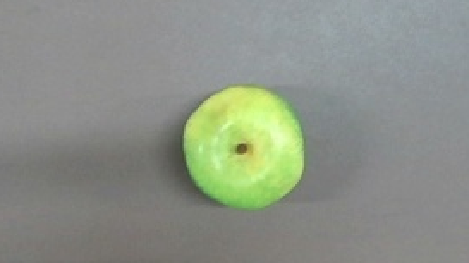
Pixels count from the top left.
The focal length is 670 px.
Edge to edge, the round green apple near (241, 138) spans 7.2 cm.
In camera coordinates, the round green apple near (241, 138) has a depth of 40.2 cm.
